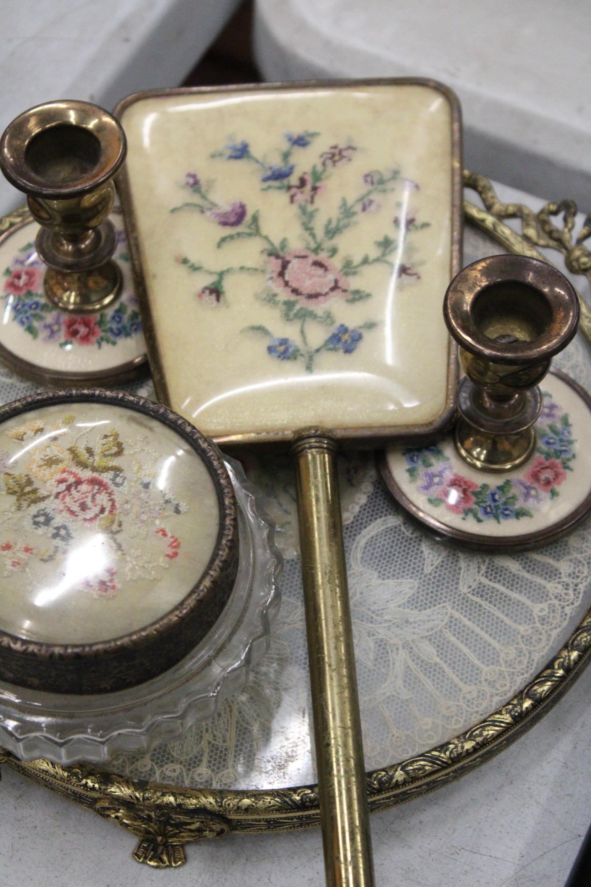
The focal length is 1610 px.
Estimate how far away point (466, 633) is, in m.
0.516
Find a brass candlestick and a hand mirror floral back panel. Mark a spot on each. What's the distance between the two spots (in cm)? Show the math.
Brass candlestick: at (505, 353), depth ≈ 47.3 cm
Hand mirror floral back panel: at (297, 252), depth ≈ 54.8 cm
Difference across the image ≈ 7.2 cm
Depth difference = 54.8 − 47.3 = 7.5 cm
Distance = √(difference across the image² + depth difference²) = √(7.2² + 7.5²) = 10.4 cm
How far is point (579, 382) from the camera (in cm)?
56.3
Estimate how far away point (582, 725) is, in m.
0.533
